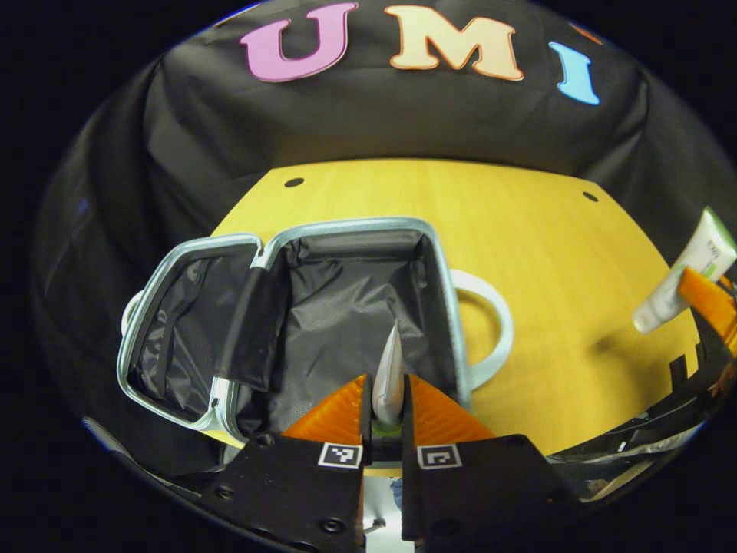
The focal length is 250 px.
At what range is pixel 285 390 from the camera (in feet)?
0.801

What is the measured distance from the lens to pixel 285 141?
0.583 metres

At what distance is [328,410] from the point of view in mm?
95

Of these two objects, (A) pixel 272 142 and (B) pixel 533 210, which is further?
(A) pixel 272 142

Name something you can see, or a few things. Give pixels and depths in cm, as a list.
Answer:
- table [516,223]: 41.1 cm
- pale handle [489,327]: 27.6 cm
- suitcase [299,316]: 31.1 cm
- thin tube [388,369]: 10.9 cm

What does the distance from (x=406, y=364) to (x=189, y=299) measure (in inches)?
13.58

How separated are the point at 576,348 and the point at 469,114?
2.095 ft

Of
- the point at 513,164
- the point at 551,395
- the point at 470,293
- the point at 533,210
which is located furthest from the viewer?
the point at 513,164

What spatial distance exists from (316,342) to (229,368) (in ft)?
0.375

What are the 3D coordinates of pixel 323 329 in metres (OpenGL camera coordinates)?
(-0.057, -0.075, -0.296)

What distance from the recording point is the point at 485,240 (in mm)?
389

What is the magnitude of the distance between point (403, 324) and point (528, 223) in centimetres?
35.8

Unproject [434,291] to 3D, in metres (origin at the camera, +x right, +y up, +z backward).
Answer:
(0.074, -0.019, -0.271)

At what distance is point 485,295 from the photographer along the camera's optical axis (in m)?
0.264

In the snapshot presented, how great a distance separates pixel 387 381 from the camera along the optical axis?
0.104 meters

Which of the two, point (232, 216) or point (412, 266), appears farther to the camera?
point (232, 216)

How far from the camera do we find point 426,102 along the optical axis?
45.6 cm

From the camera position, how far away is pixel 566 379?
209 mm
